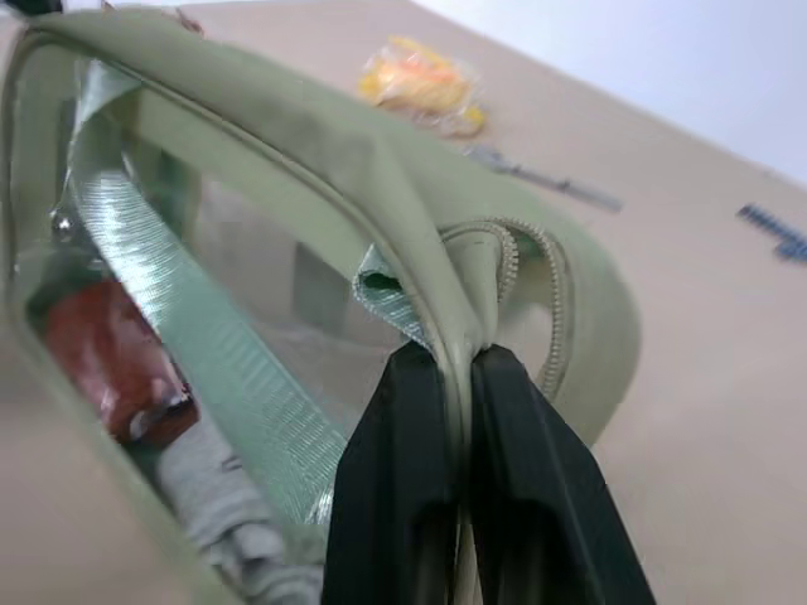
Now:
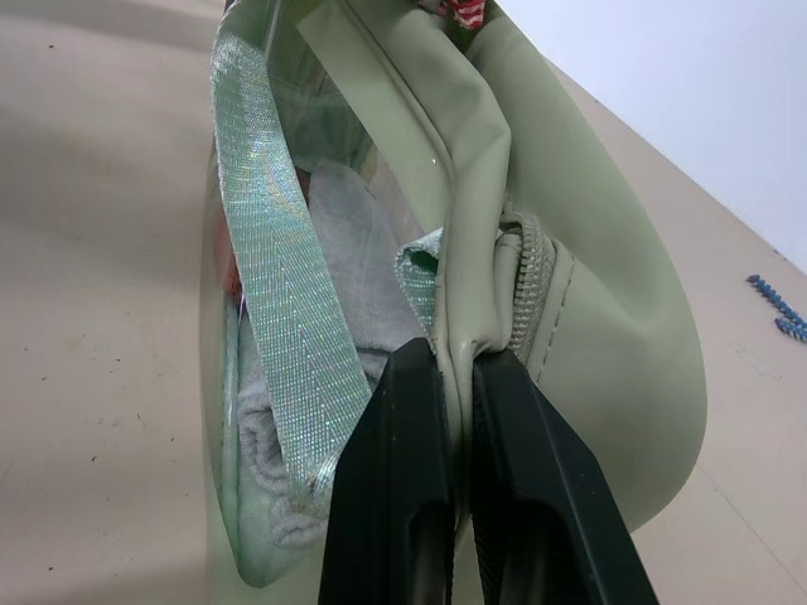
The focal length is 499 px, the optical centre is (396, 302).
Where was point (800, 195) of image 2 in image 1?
[778, 109]
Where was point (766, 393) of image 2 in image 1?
[774, 330]
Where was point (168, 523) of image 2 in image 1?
out of view
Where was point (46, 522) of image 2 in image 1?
out of view
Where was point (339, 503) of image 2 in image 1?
on the gripper
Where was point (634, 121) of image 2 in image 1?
[594, 77]
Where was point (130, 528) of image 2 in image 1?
out of view
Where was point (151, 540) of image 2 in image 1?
out of view
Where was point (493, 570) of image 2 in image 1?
on the gripper
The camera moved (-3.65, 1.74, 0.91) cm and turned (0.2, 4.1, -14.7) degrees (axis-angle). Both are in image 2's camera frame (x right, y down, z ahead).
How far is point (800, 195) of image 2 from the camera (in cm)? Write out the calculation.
In image 1: (778, 109)
Lens distortion: small
With the camera's turn undone = (778, 109) rotated by (-0.2, -4.1, 14.7) degrees = (758, 214)
Disparity in x = 758 − 800 = -42 px
Pixels from centre = 758 − 396 = 362 px
Depth = (focal length × move right − pixels from centre × move ahead) ÷ disparity = (499 × (-3.65) − 362 × 0.91) ÷ (-42) = (-1821.35 − 329.42) ÷ (-42) = -2150.77 ÷ (-42) = 51.2 cm
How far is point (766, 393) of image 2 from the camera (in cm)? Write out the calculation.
In image 1: (774, 330)
Lens distortion: small
With the camera's turn undone = (774, 330) rotated by (-0.2, -4.1, 14.7) degrees = (703, 416)
Disparity in x = 703 − 766 = -63 px
Pixels from centre = 703 − 396 = 307 px
Depth = (focal length × move right − pixels from centre × move ahead) ÷ disparity = (499 × (-3.65) − 307 × 0.91) ÷ (-63) = (-1821.35 − 279.37) ÷ (-63) = -2100.72 ÷ (-63) = 33.3 cm
